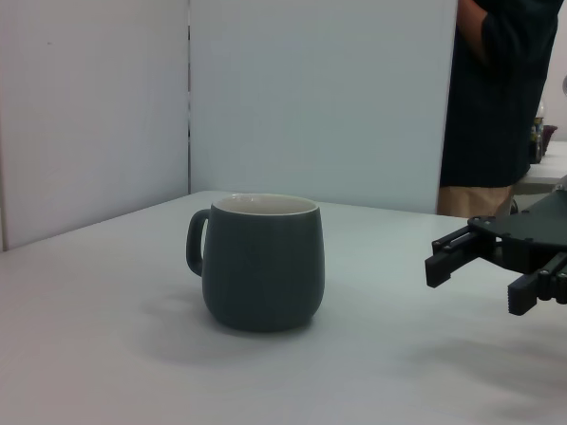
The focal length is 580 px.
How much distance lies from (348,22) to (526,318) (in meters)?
0.472

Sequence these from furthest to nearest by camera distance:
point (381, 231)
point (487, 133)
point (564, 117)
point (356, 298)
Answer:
1. point (564, 117)
2. point (487, 133)
3. point (381, 231)
4. point (356, 298)

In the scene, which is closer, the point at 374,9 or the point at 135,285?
the point at 135,285

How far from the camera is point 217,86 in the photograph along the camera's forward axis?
0.846 m

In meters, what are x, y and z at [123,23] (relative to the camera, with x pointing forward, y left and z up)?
(0.695, 0.191, 0.227)

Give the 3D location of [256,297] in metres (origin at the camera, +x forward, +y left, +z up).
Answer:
(0.403, 0.019, -0.059)

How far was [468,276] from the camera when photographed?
549mm

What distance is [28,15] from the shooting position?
56.2 cm

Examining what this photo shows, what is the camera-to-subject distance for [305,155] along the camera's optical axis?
0.833m

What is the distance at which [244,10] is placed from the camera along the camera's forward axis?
0.807 meters

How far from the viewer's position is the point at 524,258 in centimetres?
34.7

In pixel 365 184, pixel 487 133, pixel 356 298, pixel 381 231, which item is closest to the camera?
pixel 356 298

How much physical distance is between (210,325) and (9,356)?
0.433ft

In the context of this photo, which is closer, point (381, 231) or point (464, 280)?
point (464, 280)

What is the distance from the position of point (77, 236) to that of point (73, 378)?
0.326 meters

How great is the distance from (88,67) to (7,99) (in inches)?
4.70

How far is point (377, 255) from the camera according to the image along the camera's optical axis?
60.7cm

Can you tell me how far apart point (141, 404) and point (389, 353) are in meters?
0.164

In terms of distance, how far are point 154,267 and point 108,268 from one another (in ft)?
0.136

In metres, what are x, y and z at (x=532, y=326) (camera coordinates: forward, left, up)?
(0.440, -0.186, -0.086)

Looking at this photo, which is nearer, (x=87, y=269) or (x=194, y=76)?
(x=87, y=269)

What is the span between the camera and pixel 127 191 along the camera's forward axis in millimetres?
753

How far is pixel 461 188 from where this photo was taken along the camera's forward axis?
103.7 centimetres
